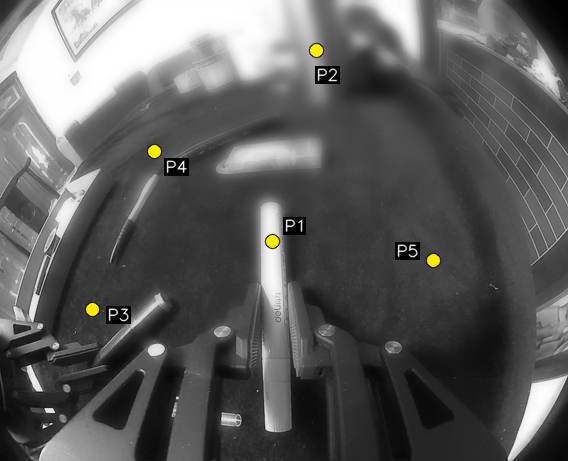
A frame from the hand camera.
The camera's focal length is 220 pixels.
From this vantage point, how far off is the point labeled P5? 11.2 cm
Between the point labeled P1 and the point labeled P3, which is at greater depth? the point labeled P3
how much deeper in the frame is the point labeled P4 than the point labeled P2 11.4 cm
